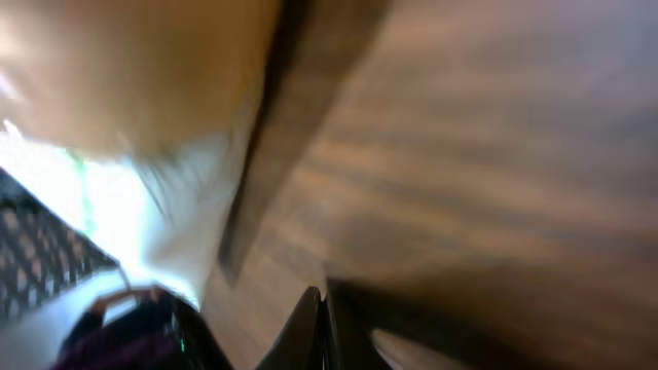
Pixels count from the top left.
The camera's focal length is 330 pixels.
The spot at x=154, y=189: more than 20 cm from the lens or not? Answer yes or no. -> No.
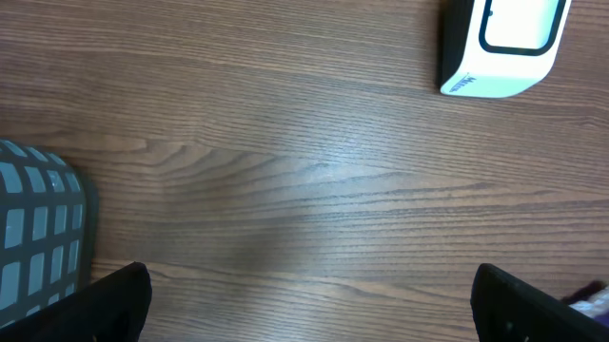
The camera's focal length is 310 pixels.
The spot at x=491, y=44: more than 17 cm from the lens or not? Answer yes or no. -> Yes.
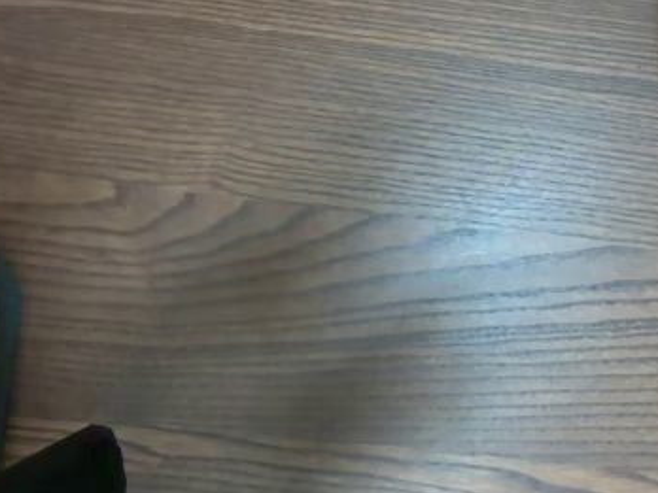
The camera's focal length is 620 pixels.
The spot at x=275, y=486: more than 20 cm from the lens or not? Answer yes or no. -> Yes.
